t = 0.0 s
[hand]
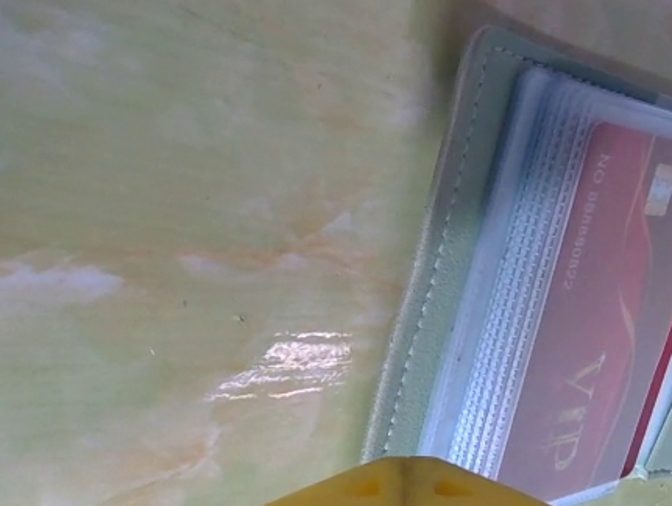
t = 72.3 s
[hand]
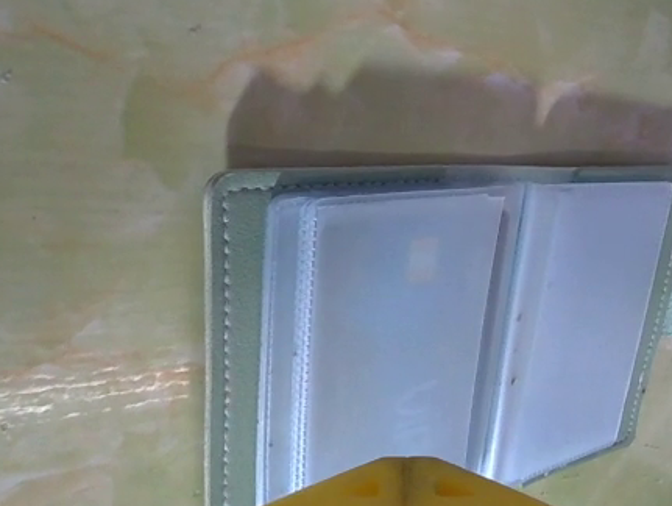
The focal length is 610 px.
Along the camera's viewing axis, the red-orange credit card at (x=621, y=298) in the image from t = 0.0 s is 12.8 centimetres out.
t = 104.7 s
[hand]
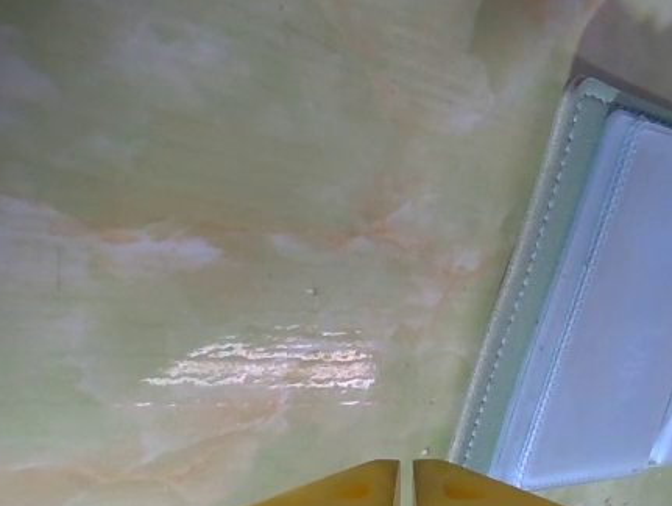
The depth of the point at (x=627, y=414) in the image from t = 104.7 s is 16.1 centimetres.
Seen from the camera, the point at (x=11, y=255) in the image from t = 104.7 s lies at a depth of 9.5 centimetres.
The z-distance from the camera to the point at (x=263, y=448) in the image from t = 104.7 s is 12.5 centimetres.
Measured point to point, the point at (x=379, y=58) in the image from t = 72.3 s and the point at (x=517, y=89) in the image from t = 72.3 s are 4.1 centimetres apart.
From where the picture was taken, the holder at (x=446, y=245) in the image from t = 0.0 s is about 11.1 centimetres away.
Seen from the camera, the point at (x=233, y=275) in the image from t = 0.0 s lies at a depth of 10.1 centimetres.
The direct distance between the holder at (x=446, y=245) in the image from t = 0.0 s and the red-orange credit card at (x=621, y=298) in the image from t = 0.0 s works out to 4.7 centimetres.
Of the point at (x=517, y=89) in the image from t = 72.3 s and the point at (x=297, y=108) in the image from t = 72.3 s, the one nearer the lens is the point at (x=297, y=108) in the image from t = 72.3 s.
